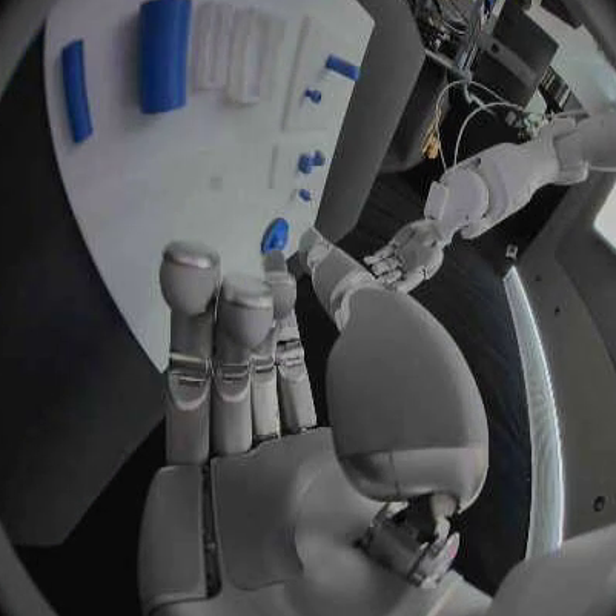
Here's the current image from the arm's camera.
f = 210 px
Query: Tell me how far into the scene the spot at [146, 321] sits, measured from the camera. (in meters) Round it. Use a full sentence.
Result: The depth of the spot at [146, 321] is 0.19 m.
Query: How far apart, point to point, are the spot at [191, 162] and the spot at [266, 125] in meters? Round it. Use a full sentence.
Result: A straight line from the spot at [191, 162] to the spot at [266, 125] would be 0.09 m long.
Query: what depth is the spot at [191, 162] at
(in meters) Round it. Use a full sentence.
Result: In this image, the depth of the spot at [191, 162] is roughly 0.15 m.
